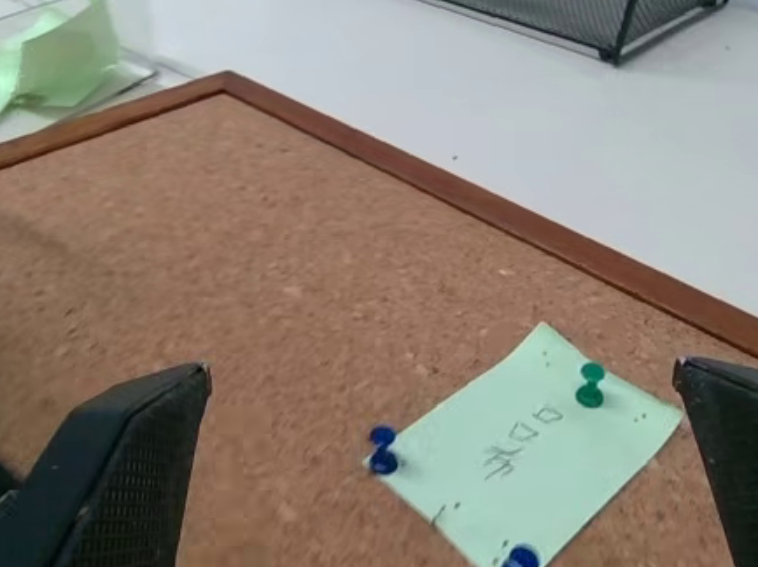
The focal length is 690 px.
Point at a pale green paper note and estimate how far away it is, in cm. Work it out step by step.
Pixel: (531, 450)
Edges: (469, 386), (596, 509)
Size in pixels = sqrt((596 - 469)**2 + (509 - 386)**2) = 177 px
True size ~ 4.9 cm
Depth = focal length * true size / size in pixels = 690 * 4.9 / 177 = 19.1 cm
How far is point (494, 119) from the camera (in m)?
0.366
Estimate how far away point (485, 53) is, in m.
0.435
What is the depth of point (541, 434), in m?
0.191
